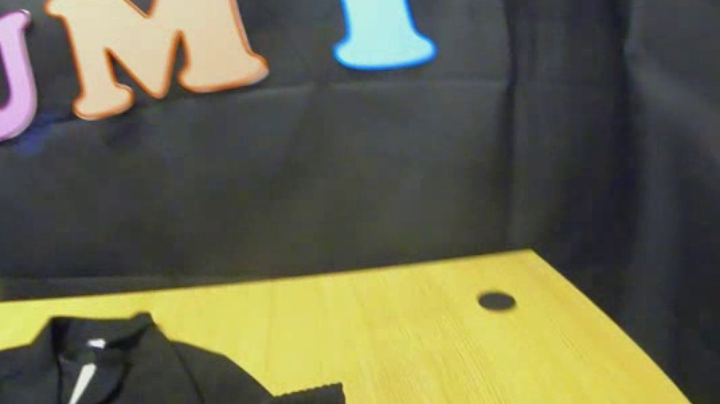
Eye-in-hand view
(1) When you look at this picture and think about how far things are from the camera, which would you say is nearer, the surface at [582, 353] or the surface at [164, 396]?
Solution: That's the surface at [164, 396].
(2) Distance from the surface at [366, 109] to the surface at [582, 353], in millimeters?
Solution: I get 519 mm.
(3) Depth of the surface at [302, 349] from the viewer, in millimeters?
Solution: About 498 mm from the camera.
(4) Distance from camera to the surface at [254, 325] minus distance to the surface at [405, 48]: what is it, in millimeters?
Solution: Roughly -151 mm.
